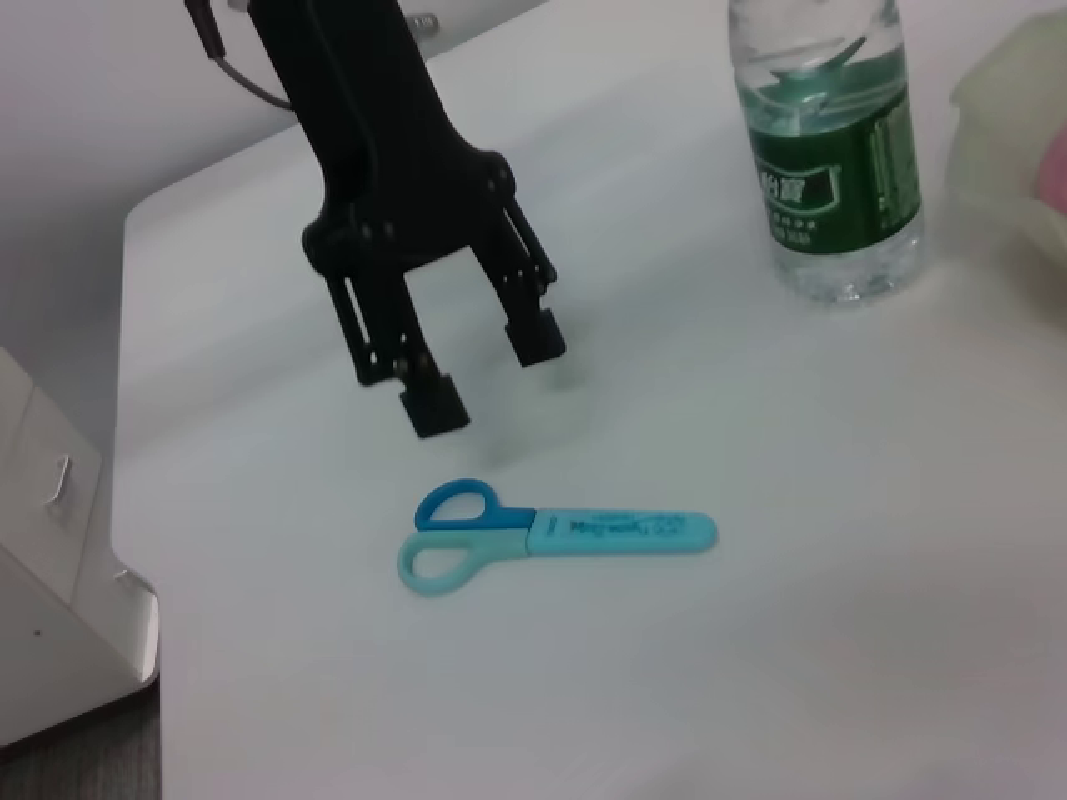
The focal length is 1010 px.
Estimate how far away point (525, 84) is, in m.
0.678
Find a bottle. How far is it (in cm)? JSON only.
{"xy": [821, 67], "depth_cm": 34.2}
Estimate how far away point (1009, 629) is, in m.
0.288
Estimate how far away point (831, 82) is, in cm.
34.4
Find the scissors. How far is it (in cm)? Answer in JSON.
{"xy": [502, 534], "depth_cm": 37.0}
